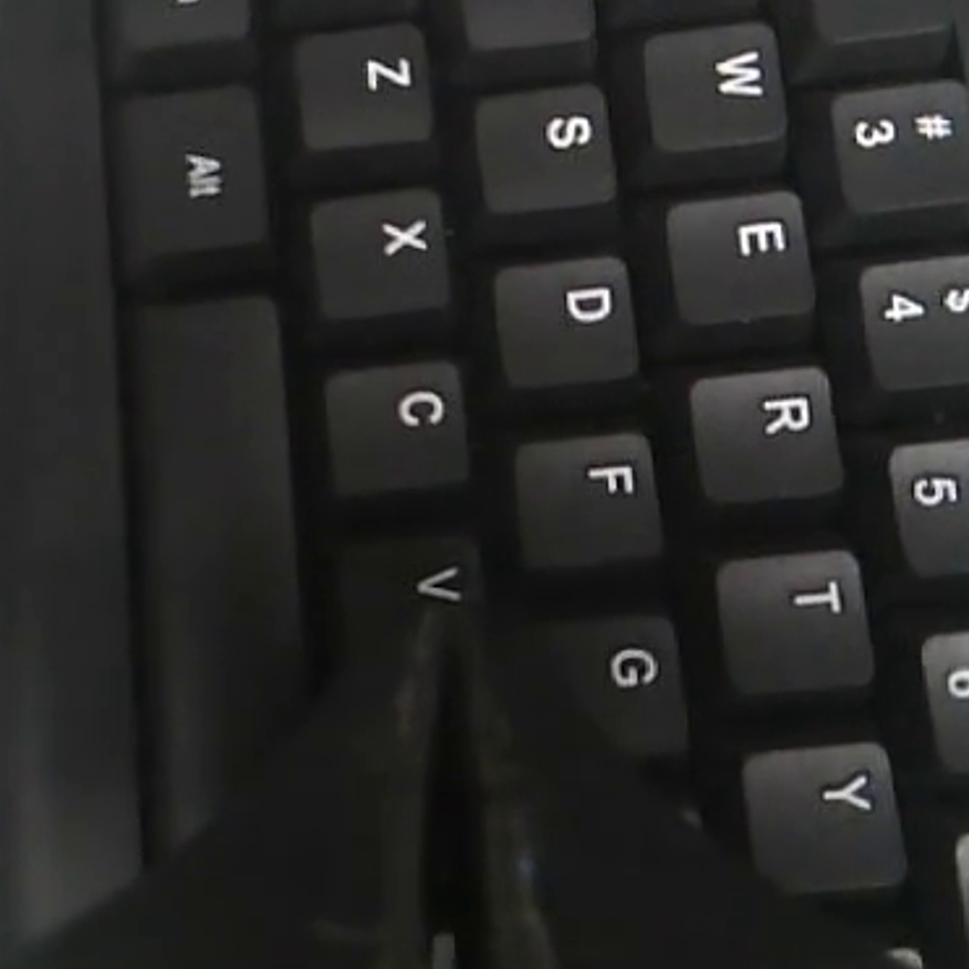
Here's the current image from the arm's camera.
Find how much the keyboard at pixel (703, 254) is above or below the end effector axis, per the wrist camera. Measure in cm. 4.1 cm up
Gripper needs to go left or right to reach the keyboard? right
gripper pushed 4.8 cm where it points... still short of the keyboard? no
